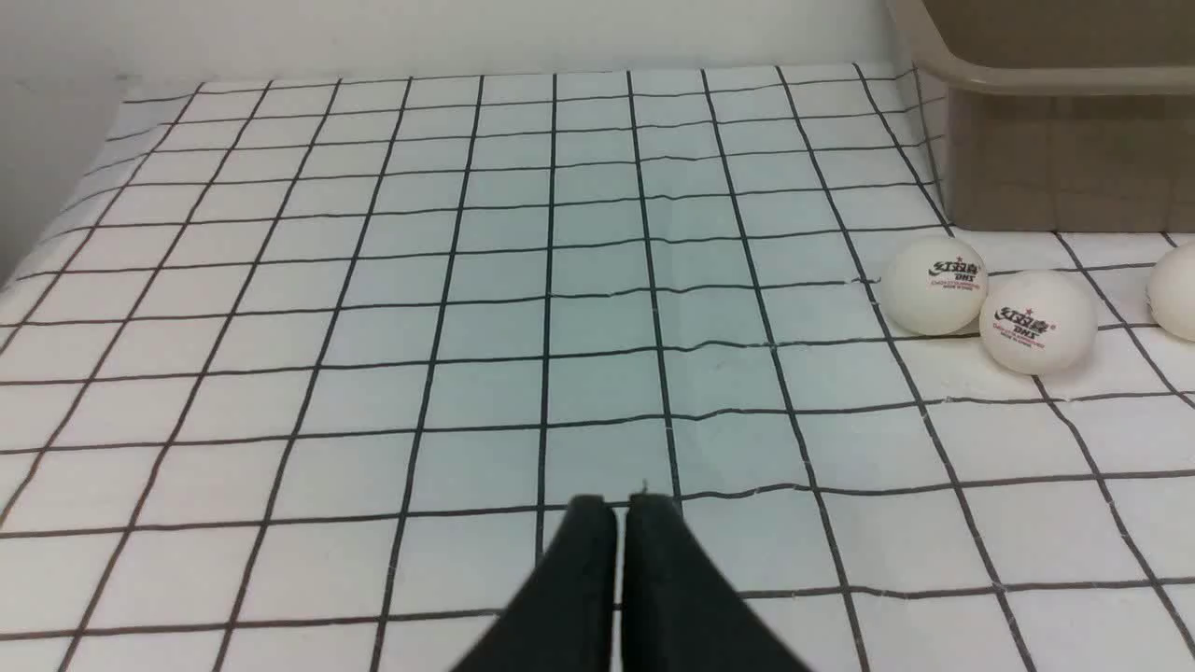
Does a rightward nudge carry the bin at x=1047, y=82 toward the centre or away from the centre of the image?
away from the centre
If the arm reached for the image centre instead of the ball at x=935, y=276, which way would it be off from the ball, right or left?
left
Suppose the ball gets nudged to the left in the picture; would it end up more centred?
yes
